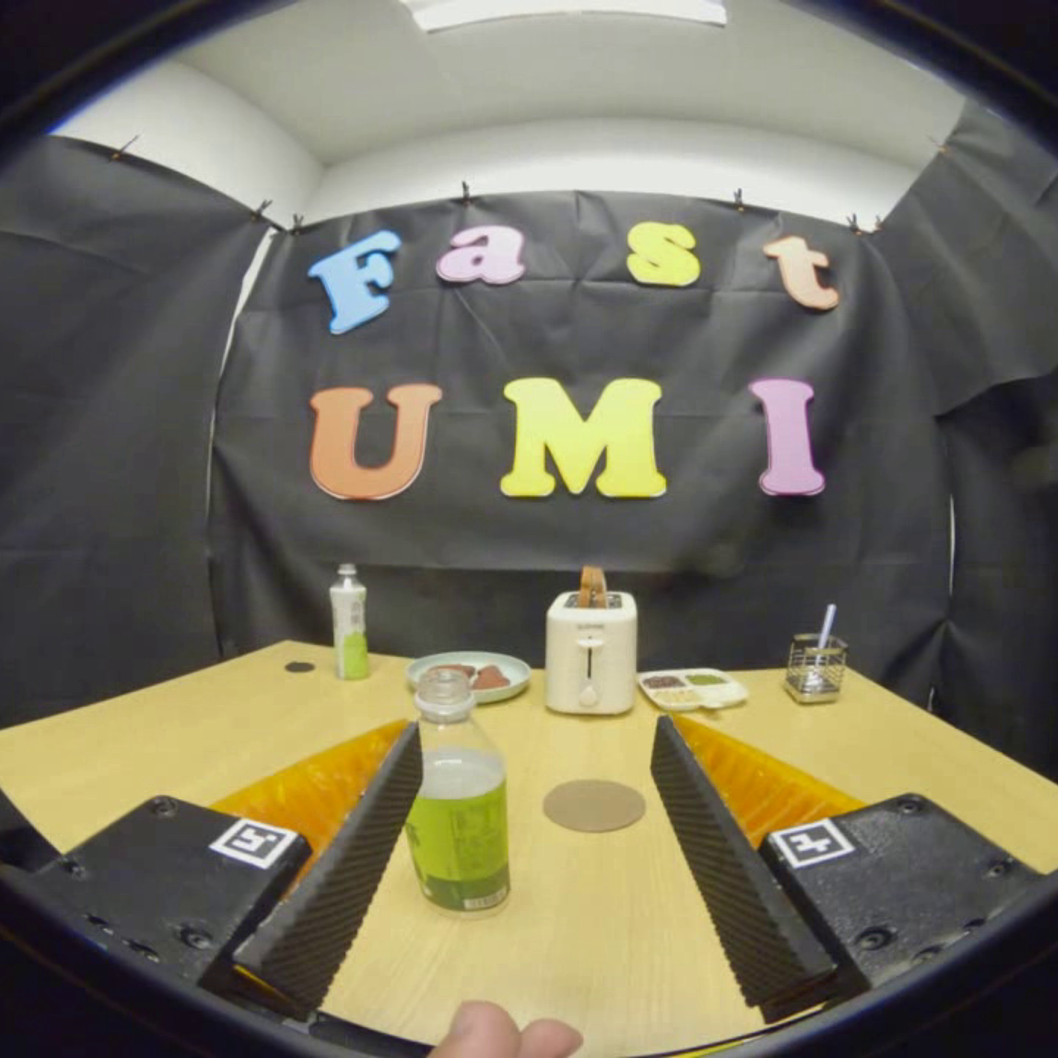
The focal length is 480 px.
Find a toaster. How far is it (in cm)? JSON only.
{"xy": [587, 629], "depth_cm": 57.8}
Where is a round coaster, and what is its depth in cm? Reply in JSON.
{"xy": [594, 805], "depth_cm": 34.3}
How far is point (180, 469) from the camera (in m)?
0.79
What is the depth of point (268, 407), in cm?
91.2
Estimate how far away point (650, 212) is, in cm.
91.9
